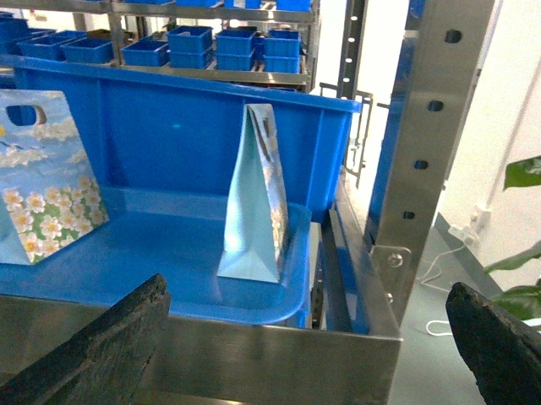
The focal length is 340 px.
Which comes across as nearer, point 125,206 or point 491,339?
point 491,339

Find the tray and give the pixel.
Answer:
[161, 270]

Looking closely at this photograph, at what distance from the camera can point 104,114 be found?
434 mm

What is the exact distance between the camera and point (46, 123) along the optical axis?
13.20 inches

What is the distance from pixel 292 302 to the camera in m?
0.242

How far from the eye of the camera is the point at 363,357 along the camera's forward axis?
21.7 centimetres

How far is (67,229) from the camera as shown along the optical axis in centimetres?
34.3

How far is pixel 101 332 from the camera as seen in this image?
0.074 meters

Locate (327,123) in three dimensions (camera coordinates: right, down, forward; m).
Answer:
(0.060, -0.110, 0.425)

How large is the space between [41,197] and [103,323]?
30.8cm

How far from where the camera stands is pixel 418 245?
321 millimetres

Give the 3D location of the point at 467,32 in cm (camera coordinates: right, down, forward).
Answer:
(13.3, -12.8, 24.1)

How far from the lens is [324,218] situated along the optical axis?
477 mm

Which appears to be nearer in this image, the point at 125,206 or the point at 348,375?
the point at 348,375

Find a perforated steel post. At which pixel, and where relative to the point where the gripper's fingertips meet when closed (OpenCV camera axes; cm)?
[423, 126], offset (10.6, -9.1, 17.1)

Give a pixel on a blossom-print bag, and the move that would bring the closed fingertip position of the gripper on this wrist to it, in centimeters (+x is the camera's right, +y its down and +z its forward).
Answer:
(42, 180), offset (-23.6, -5.2, 22.2)

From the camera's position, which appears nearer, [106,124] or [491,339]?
[491,339]

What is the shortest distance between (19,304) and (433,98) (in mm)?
335

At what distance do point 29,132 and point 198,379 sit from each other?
271 millimetres

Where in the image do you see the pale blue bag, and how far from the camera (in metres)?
[254,203], 0.296 metres

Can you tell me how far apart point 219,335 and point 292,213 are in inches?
8.88
